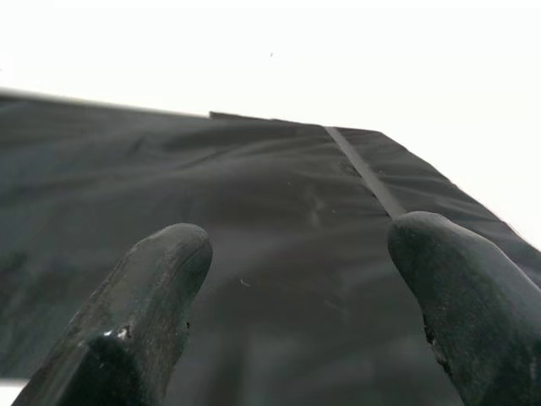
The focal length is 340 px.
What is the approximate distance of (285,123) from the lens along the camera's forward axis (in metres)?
0.529

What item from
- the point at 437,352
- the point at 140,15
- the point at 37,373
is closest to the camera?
the point at 37,373

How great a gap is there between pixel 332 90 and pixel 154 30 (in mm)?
270

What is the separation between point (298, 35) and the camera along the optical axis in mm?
497

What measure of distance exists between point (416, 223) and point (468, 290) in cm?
2.5

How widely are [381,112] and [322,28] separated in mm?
152

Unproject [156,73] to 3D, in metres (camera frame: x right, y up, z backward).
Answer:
(-0.165, 0.183, -0.496)

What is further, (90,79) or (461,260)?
(90,79)

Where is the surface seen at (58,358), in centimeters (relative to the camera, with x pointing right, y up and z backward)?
(-3.5, -2.6, -5.6)

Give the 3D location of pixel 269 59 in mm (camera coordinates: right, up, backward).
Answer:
(-2, 204, -501)

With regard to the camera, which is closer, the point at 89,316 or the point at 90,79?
the point at 89,316

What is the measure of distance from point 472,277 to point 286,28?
50.2 centimetres

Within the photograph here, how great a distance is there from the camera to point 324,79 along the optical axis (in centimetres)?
50.9

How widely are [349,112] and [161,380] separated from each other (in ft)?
1.640

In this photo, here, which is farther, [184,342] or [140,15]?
[140,15]

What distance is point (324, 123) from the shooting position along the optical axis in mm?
523

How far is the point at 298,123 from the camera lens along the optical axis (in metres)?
0.533

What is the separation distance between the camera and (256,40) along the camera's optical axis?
0.496 meters

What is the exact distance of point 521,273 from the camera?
65mm

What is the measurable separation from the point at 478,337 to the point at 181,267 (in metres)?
0.061

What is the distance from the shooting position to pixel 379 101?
1.693 ft

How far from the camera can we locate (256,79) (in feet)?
1.660

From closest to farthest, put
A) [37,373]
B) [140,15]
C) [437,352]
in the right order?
[37,373], [437,352], [140,15]
